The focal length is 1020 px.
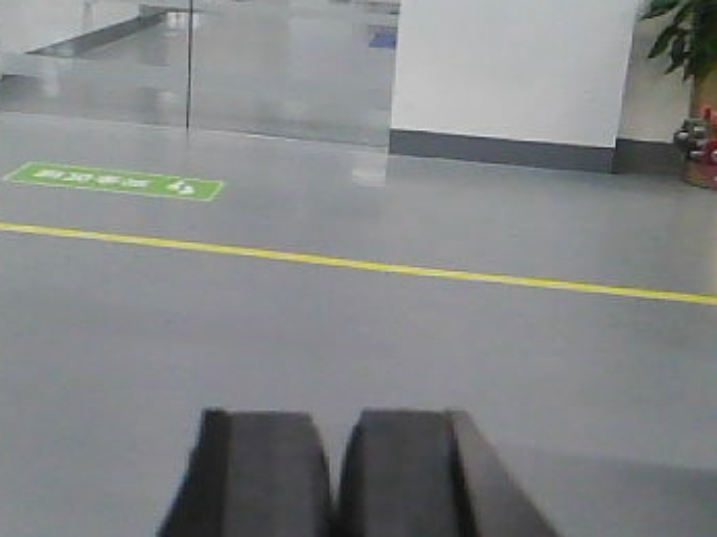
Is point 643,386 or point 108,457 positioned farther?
point 643,386

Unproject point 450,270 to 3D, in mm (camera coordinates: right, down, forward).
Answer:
(267, 5, 2935)

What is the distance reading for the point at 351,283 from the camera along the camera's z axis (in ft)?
9.140

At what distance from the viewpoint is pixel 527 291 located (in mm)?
2825

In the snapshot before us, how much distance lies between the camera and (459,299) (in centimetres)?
272.0

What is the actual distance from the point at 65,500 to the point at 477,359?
40.51 inches

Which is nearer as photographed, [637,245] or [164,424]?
[164,424]

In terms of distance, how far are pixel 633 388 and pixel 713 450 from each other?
26.6 cm

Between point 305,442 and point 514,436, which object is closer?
point 305,442

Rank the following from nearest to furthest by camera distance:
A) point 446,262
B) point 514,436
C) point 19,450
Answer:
point 19,450
point 514,436
point 446,262

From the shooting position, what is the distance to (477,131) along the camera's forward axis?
13.720ft

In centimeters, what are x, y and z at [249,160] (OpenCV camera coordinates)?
(-42.1, -41.9, 392.0)

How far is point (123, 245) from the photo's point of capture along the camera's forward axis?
2920mm

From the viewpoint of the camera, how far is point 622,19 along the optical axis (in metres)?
3.994

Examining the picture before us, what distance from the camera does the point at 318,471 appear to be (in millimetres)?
113

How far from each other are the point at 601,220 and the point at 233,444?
11.541 ft

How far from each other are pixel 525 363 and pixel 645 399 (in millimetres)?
276

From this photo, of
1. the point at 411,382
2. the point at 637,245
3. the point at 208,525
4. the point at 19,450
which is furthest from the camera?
the point at 637,245

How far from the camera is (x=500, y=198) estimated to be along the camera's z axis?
3.695 m

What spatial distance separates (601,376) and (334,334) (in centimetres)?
62.4

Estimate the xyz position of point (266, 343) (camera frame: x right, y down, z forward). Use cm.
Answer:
(-21.4, 17.3, 237.4)

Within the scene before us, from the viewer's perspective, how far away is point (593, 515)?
1816 millimetres

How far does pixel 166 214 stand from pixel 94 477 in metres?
1.527
